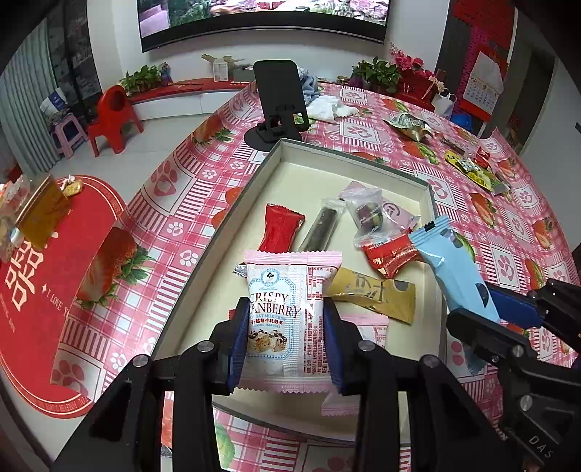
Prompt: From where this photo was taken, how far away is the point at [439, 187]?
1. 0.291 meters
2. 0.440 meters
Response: 1. 0.291 meters

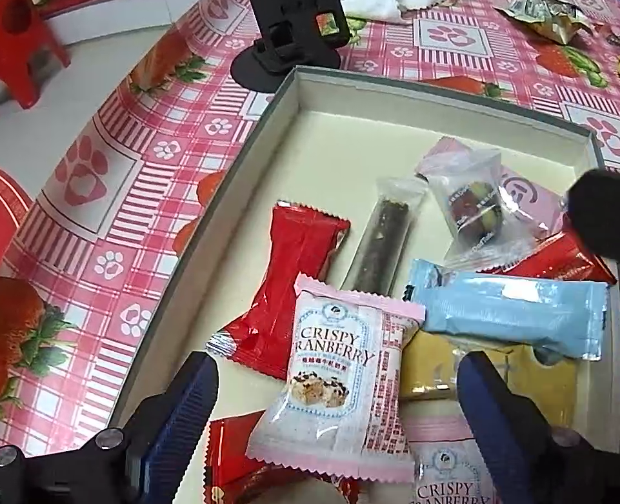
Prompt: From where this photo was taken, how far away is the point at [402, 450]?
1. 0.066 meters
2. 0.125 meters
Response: 2. 0.125 meters

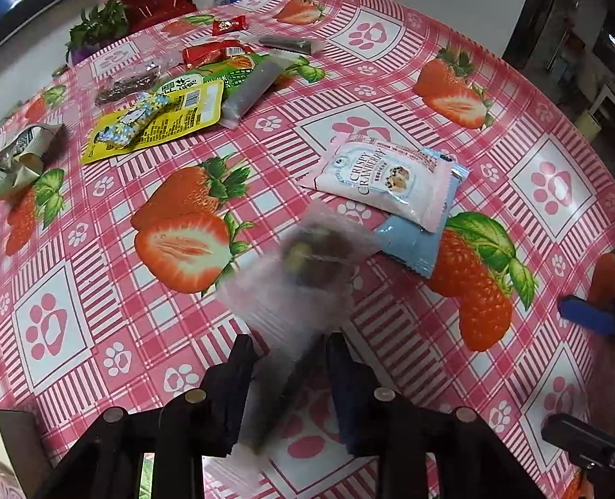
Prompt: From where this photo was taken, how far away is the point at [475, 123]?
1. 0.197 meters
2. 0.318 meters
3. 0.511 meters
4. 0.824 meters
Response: 1. 0.197 meters

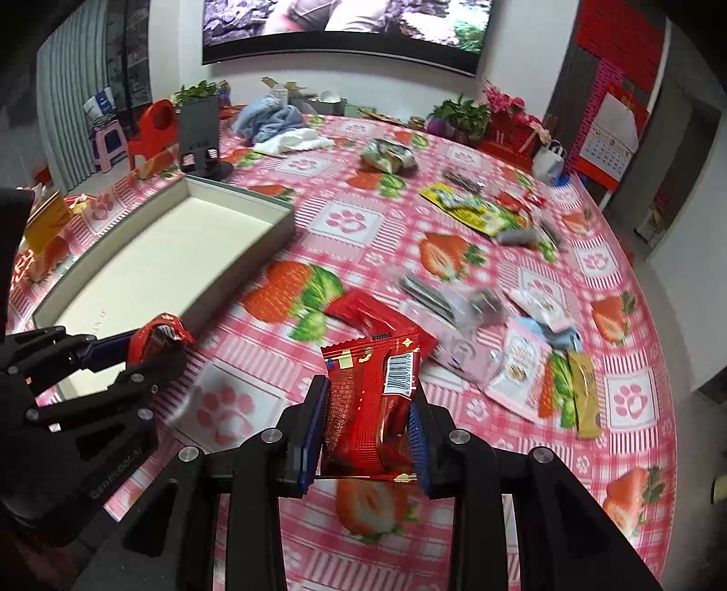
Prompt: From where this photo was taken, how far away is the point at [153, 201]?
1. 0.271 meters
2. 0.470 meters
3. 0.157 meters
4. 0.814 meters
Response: 1. 0.271 meters

